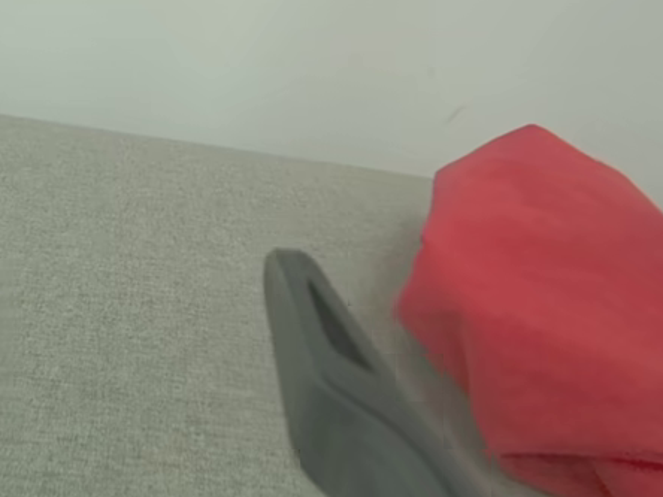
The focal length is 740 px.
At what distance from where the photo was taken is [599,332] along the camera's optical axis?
0.273m

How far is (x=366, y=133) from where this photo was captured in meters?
0.654

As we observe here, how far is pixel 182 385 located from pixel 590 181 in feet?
0.579

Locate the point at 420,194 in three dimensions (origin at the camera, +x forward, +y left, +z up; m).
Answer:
(0.463, -0.049, 0.032)

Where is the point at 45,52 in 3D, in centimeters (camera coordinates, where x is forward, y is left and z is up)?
(55.3, 22.9, 16.1)

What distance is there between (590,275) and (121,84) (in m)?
0.416

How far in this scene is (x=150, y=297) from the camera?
28.7 centimetres

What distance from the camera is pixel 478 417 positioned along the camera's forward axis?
26.7cm

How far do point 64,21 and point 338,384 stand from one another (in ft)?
1.777

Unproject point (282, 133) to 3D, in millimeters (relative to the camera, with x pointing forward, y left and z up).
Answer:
(637, 42, 98)

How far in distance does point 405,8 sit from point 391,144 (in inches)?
4.58

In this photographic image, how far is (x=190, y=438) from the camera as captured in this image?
0.774 feet

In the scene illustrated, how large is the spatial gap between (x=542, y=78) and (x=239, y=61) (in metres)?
0.250

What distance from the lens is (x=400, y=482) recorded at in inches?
3.00

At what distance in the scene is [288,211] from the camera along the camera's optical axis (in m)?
0.387

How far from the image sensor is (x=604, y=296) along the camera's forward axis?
0.936 feet

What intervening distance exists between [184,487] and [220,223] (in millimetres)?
158

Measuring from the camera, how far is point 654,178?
2.402 ft
